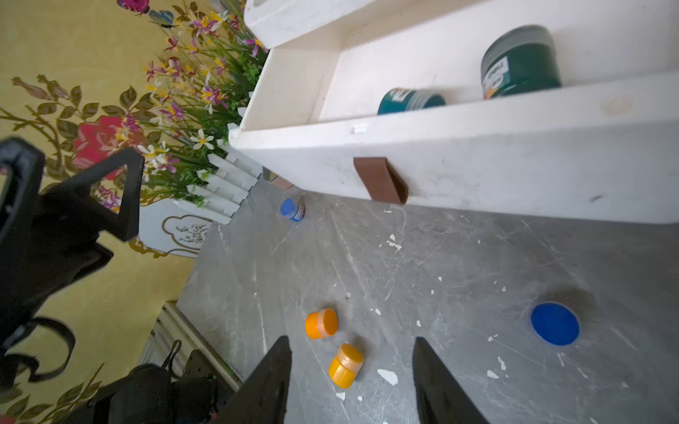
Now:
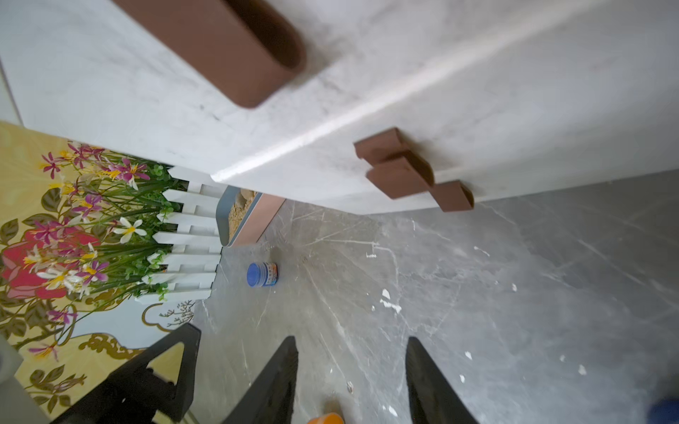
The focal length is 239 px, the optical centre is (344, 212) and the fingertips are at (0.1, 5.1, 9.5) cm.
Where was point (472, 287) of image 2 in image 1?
[453, 239]
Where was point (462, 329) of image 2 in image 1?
[440, 263]
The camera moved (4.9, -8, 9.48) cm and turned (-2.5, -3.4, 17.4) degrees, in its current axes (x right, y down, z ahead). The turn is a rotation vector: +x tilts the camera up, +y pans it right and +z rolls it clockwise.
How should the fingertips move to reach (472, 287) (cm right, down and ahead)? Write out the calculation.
In image 1: (453, 239)
Lens distortion: small
Without the rotation = (453, 239) rotated by (2.5, 3.4, -17.4) degrees = (472, 192)
Parallax in y = 192 - 287 = -95 px
Pixels from centre = 192 - 212 = -20 px
Depth = (focal length × move down - pixels from centre × move ahead) / parallax = (239 × (-8) - (-20) × 9.48) / (-95) = (-1912 - (-189.6)) / (-95) = -1722.4 / (-95) = 18.1 cm
Right of the camera ≈ 9.7 cm
Down from the camera ≈ 5.3 cm
Offset = (right, down, depth) - fingertips = (9.7, 5.3, 18.1) - (0.1, 5.1, 9.5) = (9.6, 0.2, 8.6) cm
Between the fingers? no
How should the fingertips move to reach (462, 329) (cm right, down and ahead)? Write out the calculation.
In image 1: (440, 263)
Lens distortion: small
Without the rotation = (440, 263) rotated by (2.5, 3.4, -17.4) degrees = (466, 220)
Parallax in y = 220 - 329 = -109 px
Pixels from centre = 220 - 212 = 8 px
Depth = (focal length × move down - pixels from centre × move ahead) / parallax = (239 × (-8) - 8 × 9.48) / (-109) = (-1912 - 75.84) / (-109) = -1987.84 / (-109) = 18.2 cm
Right of the camera ≈ 9.0 cm
Down from the camera ≈ 8.4 cm
Offset = (right, down, depth) - fingertips = (9.0, 8.4, 18.2) - (0.1, 5.1, 9.5) = (8.9, 3.3, 8.7) cm
Between the fingers? no
